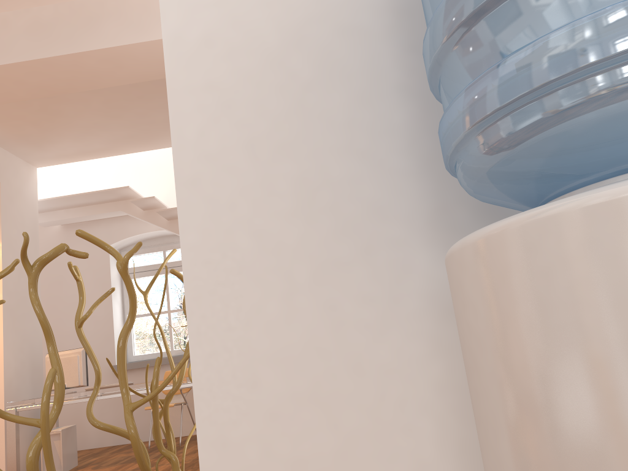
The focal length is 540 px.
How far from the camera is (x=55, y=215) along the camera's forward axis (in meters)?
6.94

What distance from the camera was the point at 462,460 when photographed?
28.8 inches

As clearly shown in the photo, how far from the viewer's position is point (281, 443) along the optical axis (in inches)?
29.6

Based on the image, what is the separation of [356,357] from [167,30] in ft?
1.98

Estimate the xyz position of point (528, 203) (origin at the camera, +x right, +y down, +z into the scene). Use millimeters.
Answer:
(218, -32, 553)

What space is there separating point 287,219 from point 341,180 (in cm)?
10

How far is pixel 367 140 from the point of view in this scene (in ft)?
2.73

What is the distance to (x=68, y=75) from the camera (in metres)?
3.92

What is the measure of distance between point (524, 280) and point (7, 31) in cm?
427

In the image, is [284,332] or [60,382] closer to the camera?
[284,332]

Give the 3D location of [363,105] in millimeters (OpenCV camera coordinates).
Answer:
(78, -201, 844)

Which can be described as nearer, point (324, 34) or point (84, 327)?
point (324, 34)

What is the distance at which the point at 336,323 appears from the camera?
78cm

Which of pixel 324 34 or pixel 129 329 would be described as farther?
pixel 129 329

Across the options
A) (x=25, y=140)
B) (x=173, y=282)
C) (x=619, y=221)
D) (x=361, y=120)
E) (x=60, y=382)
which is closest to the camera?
(x=619, y=221)

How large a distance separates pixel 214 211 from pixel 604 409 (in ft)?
1.95

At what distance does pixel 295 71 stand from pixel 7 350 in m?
5.65

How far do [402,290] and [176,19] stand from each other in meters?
0.57

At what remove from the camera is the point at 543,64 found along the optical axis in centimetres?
43

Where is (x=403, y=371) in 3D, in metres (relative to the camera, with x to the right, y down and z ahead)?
(0.12, 0.19, 0.76)

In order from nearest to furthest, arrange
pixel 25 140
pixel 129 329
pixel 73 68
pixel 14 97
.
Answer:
pixel 129 329 → pixel 73 68 → pixel 14 97 → pixel 25 140

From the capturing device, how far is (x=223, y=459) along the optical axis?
75 cm

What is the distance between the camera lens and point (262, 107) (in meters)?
0.85
